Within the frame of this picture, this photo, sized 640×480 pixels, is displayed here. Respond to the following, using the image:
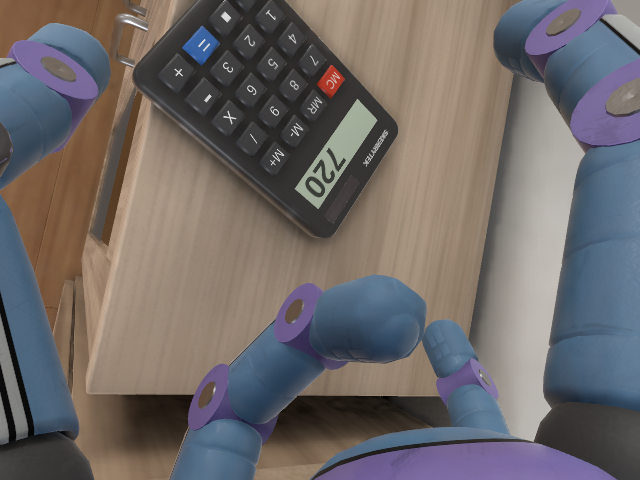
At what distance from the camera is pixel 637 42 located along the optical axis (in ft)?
0.267

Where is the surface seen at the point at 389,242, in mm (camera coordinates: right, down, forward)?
(53, 2, 312)

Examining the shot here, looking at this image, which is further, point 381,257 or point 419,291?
point 419,291

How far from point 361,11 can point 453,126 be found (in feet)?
0.384

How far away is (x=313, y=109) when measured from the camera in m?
0.252

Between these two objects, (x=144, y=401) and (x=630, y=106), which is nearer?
(x=630, y=106)

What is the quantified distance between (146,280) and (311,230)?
0.100 m

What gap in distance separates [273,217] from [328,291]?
15.5cm

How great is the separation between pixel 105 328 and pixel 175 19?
0.172 metres

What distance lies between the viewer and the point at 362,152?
0.272 m

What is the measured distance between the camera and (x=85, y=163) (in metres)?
0.908

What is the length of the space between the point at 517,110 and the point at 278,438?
35.1 centimetres

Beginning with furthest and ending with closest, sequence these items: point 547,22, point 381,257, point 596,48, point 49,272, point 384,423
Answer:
1. point 49,272
2. point 384,423
3. point 381,257
4. point 547,22
5. point 596,48

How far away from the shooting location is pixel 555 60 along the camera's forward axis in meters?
0.098

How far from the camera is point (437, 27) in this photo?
12.87 inches

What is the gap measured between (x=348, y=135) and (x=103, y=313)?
0.177m

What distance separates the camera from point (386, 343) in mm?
96

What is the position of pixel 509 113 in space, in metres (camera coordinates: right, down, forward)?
(0.181, -0.121, 0.392)

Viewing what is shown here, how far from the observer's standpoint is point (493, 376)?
353 millimetres

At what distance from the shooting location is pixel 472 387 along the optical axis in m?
0.178

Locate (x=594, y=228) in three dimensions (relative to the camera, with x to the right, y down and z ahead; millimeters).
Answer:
(43, -2, 64)

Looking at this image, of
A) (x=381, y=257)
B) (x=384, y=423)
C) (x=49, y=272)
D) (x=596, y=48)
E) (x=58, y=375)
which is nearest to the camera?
(x=58, y=375)
